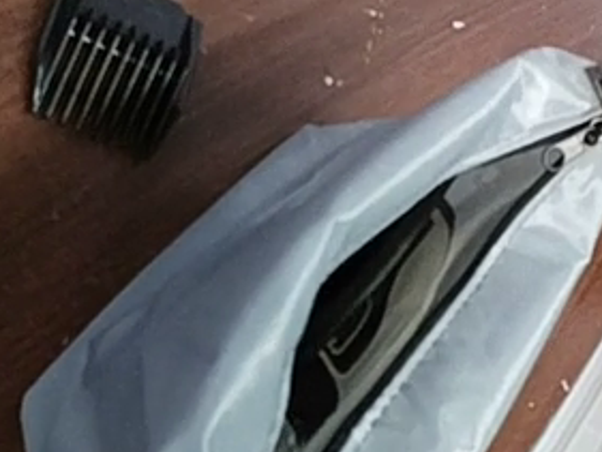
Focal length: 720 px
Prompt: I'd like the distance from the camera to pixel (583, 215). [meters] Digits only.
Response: 0.202

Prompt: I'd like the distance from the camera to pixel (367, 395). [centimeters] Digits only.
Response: 15.0

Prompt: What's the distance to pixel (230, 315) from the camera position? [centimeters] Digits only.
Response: 11.9

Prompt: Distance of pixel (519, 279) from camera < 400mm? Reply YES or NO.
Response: YES

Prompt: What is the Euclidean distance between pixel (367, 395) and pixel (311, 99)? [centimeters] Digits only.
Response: 14.3

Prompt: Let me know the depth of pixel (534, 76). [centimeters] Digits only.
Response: 19.0

